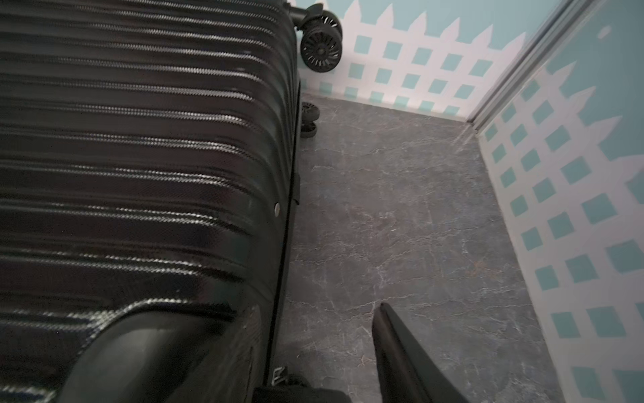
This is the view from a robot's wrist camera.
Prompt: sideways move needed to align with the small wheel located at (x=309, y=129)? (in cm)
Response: 1.8 centimeters to the left.

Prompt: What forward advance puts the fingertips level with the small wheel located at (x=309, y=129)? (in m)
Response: 0.384 meters.

